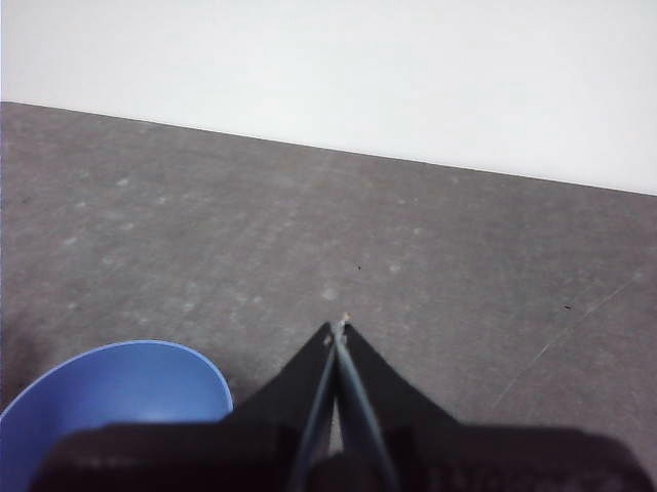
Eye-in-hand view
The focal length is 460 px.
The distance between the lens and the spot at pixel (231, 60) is 29.4 inches.
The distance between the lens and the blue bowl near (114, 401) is 14.1 inches.
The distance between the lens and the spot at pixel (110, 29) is 30.2 inches.
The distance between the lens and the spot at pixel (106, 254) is 21.3 inches.
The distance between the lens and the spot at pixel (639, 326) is 18.7 inches.
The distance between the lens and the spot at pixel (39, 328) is 17.6 inches.
